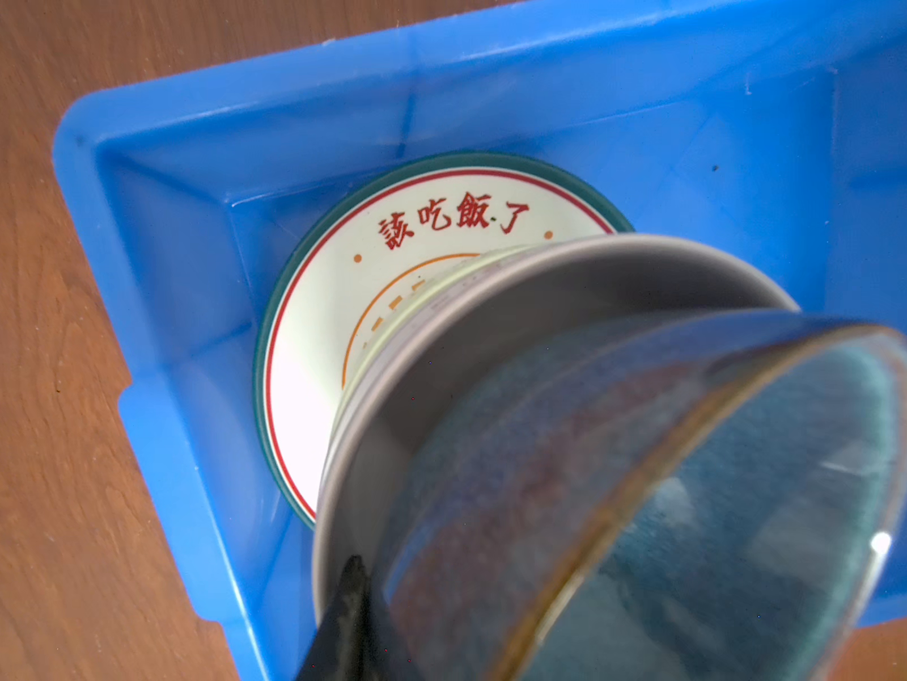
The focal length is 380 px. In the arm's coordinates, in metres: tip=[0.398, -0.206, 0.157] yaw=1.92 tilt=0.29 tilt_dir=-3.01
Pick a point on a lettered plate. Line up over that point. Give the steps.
Lettered plate: at (310, 331)
Going straight down, the gripper lands at: (378, 399)
Gap right in the image ≈ -0.033 m
Gap up in the image ≈ 0.044 m
Image right, in the arm's axes = (cos(yaw), sin(yaw)) = (cos(1.92), sin(1.92)) = (-0.342, 0.940)
Image up, in the arm's axes = (-sin(yaw), cos(yaw)) = (-0.940, -0.342)
Move = gap right * image right + gap up * image up = -0.033 * (-0.342, 0.940) + 0.044 * (-0.940, -0.342) = (-0.030, -0.046) m
Target = tip + move = (0.398, -0.206) + (-0.030, -0.046) = (0.368, -0.252) m
Length of the move = sqrt((-0.030)^2 + (-0.046)^2) = 0.055 m
Lined up already (within 0.02 m)? 0.055 >= 0.02, so no
